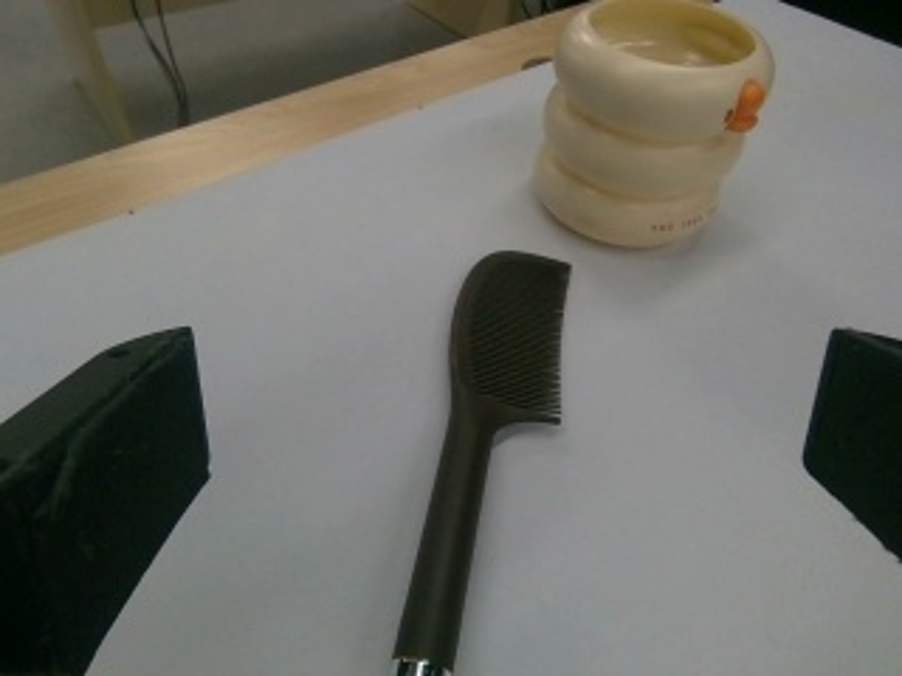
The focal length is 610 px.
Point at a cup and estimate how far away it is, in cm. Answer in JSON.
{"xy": [666, 69], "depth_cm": 26.1}
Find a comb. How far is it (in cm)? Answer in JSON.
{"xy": [508, 316], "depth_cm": 28.8}
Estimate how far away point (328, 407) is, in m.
0.259
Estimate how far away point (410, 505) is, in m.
0.231
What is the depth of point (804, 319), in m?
0.303
